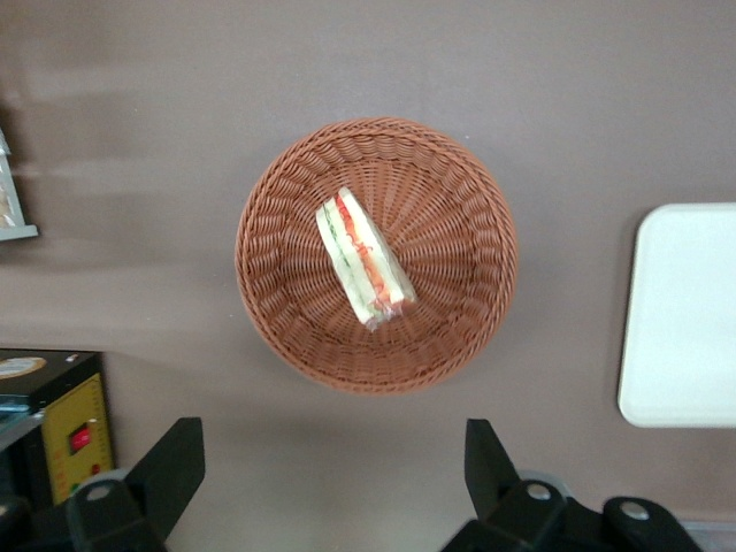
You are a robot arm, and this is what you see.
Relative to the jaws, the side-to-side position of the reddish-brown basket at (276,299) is 9 centimeters left.
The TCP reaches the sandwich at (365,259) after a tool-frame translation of 1 centimeter right, 3 centimeters up and 26 centimeters forward.
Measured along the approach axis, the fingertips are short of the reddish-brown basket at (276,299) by 34 centimeters.
